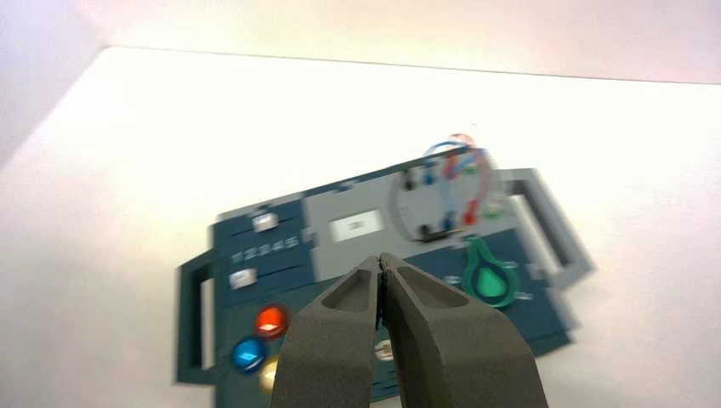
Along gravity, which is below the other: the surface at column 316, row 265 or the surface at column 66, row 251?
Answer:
the surface at column 66, row 251
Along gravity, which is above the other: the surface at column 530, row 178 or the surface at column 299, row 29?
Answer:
the surface at column 530, row 178
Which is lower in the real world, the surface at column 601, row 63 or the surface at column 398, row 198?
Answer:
the surface at column 601, row 63
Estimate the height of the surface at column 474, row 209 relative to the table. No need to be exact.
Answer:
9 centimeters
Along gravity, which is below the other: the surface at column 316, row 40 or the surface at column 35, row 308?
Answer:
the surface at column 35, row 308
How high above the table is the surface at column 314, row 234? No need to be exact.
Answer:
8 centimeters
